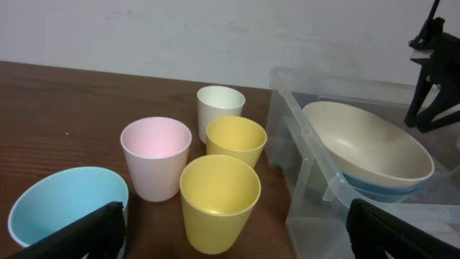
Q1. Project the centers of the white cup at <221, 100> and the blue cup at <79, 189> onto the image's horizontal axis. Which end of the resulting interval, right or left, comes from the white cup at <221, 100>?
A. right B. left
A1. A

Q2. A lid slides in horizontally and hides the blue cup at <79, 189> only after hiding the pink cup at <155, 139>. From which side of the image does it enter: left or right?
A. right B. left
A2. A

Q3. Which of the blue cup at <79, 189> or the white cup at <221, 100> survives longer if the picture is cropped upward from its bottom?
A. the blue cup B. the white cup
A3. B

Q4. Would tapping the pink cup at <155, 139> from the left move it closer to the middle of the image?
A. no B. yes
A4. B

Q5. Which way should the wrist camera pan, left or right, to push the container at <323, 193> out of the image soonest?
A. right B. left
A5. B

